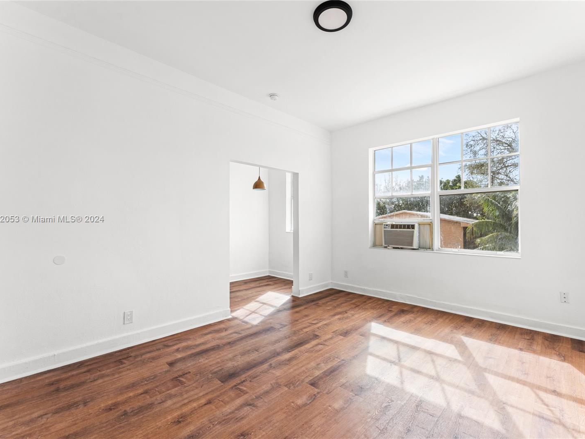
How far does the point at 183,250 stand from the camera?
3356mm

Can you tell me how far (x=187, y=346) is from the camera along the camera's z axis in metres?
2.93

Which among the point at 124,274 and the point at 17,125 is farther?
the point at 124,274

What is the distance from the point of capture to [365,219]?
485cm

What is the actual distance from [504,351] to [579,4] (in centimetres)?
295

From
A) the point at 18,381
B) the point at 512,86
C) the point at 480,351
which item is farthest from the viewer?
the point at 512,86

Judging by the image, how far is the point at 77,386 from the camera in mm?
2220

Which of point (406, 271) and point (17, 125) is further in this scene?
point (406, 271)

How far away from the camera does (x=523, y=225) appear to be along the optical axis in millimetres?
3306

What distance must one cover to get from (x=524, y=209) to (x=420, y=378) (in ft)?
7.84

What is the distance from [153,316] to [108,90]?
225 centimetres

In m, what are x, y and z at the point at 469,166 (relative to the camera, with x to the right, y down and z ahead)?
(2.37, -0.70, 3.84)

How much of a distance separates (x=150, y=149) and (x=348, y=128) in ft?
10.8

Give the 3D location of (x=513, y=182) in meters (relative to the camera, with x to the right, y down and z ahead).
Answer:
(2.69, -0.45, 3.47)

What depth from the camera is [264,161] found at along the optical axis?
4.21m

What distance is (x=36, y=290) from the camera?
244 centimetres

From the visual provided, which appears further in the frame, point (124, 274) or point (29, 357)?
point (124, 274)

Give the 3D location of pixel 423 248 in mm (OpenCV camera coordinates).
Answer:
(1944, 423, 4275)

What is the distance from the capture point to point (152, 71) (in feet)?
10.2

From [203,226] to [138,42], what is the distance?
194 cm

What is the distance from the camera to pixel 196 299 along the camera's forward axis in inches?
136

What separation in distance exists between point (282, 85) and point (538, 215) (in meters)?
3.32

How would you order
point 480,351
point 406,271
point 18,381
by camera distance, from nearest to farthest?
1. point 18,381
2. point 480,351
3. point 406,271
